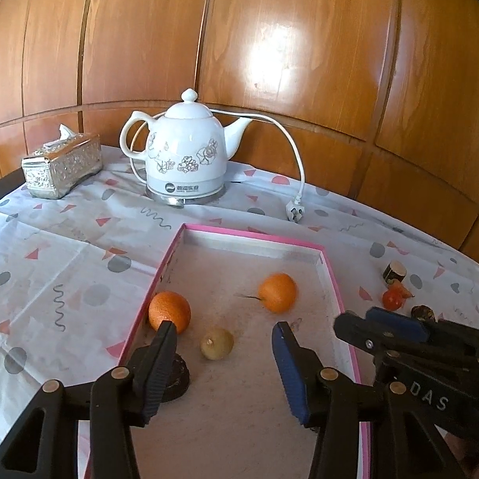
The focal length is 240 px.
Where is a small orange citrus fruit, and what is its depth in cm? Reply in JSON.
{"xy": [171, 307], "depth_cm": 19.5}
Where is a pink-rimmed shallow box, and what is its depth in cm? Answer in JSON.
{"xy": [228, 440], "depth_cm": 14.5}
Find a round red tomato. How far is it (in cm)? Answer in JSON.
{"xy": [392, 299], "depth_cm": 26.4}
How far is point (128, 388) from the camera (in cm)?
7.0
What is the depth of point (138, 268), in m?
0.28
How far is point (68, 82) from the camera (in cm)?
46.4
